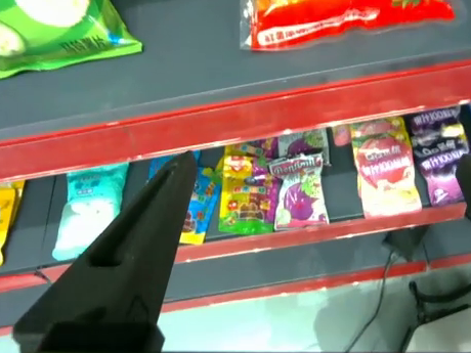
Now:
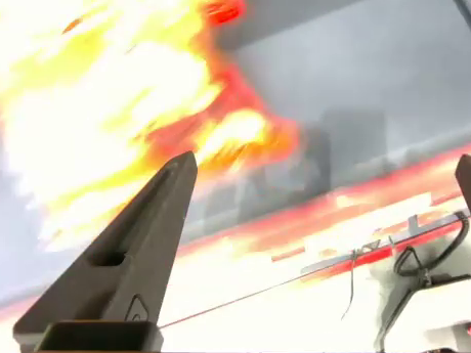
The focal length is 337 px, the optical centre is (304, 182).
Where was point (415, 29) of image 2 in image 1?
out of view
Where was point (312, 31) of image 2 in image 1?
out of view
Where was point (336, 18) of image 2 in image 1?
out of view
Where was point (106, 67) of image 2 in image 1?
out of view
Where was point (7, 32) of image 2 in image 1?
out of view
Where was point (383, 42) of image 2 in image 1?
out of view
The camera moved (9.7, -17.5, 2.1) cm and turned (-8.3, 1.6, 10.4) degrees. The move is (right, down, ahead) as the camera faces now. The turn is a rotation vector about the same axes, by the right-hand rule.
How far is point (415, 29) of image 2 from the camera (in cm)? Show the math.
In image 1: out of view, so can't triangulate
Estimated depth ~ 26.2 cm
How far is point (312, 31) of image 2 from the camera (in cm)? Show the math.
In image 1: out of view, so can't triangulate
Estimated depth ~ 27.3 cm
